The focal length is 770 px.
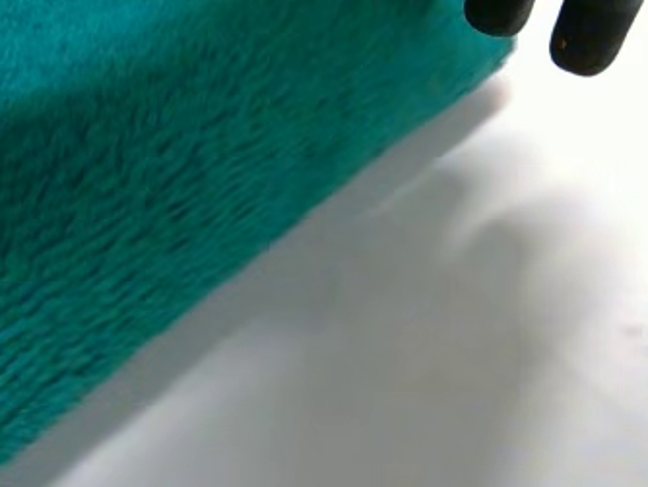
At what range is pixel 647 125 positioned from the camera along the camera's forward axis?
0.268 meters

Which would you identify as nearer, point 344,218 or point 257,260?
point 257,260

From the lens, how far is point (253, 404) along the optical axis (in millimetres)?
134

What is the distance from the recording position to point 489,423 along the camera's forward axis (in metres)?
0.147

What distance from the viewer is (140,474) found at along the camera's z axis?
0.117 meters

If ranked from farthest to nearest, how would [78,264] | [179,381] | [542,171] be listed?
[542,171] → [179,381] → [78,264]

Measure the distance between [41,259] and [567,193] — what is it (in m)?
0.157

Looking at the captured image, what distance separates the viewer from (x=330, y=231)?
17.2 cm

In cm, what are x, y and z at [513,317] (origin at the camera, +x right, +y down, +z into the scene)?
(4.1, 1.6, 17.2)

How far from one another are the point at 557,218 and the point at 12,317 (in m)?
0.151

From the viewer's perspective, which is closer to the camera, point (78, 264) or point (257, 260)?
point (78, 264)

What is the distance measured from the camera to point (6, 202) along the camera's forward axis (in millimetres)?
112

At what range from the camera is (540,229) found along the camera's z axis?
202mm

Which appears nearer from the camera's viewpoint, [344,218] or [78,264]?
[78,264]

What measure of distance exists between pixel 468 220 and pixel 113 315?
11.2cm

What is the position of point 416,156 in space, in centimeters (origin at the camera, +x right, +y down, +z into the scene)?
(2.5, -2.4, 21.2)

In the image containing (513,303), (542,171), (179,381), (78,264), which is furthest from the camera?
(542,171)

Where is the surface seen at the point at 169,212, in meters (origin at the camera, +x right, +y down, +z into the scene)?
(-0.025, -0.005, 0.121)

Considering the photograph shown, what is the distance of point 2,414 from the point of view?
91 millimetres

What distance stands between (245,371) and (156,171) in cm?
4.0

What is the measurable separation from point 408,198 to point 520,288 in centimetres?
3.5

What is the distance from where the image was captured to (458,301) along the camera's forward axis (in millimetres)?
171
